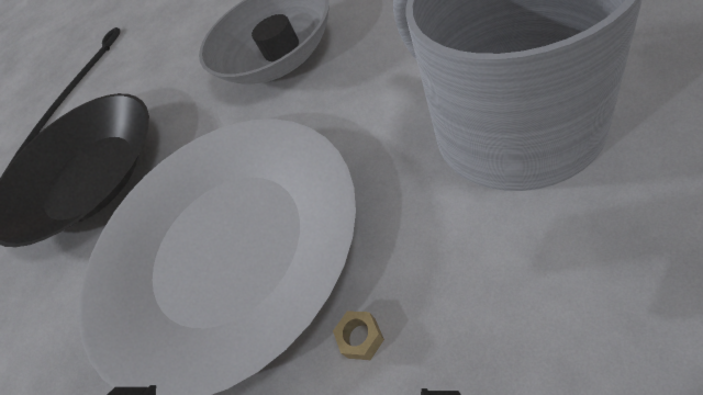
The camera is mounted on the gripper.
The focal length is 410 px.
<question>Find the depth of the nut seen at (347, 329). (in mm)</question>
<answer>196 millimetres</answer>
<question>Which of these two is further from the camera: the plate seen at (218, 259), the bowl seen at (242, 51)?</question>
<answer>the bowl</answer>
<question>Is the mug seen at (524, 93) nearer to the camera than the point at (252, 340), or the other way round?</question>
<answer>the mug seen at (524, 93)</answer>
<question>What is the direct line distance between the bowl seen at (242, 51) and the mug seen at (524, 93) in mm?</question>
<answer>275 millimetres</answer>
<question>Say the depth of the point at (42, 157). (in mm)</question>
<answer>362 millimetres</answer>
